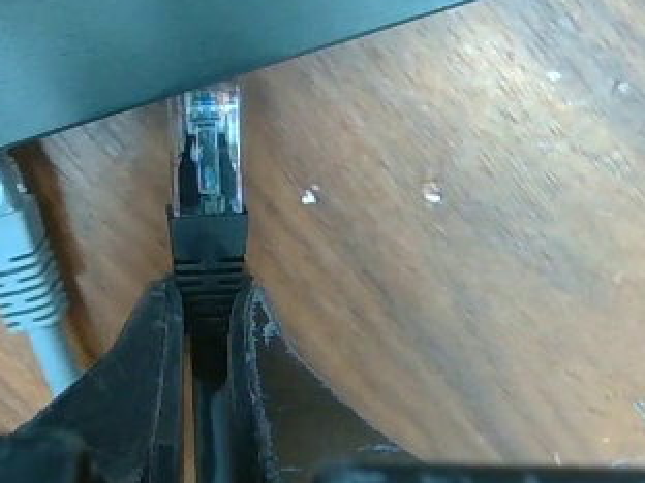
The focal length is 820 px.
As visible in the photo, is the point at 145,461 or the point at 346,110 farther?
the point at 346,110

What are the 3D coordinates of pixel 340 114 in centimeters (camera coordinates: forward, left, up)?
(14.3, -0.3, 2.2)

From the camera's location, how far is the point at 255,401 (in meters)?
0.093

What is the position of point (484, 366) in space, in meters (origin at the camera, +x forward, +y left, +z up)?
(0.163, -0.031, -0.024)

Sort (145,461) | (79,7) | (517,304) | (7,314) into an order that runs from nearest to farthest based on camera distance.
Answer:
(145,461) → (79,7) → (7,314) → (517,304)

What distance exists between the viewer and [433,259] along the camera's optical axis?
0.507 ft

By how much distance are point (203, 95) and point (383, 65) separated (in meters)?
0.034

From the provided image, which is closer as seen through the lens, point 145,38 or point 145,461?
point 145,461

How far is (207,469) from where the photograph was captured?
135mm

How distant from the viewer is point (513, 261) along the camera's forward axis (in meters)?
0.156

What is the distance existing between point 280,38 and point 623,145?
70 millimetres

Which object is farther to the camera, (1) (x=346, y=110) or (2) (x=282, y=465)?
(1) (x=346, y=110)

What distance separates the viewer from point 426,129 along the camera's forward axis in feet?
0.477

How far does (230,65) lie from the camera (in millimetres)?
113

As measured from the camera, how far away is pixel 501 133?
0.481 feet

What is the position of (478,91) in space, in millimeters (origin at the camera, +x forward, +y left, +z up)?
(144, -27, 26)

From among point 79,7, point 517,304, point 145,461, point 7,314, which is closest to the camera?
point 145,461

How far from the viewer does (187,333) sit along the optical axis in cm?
12.7

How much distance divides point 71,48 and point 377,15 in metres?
0.043

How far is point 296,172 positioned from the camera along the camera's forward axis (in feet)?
0.480

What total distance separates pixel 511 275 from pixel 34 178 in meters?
0.090

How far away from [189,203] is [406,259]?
45 mm
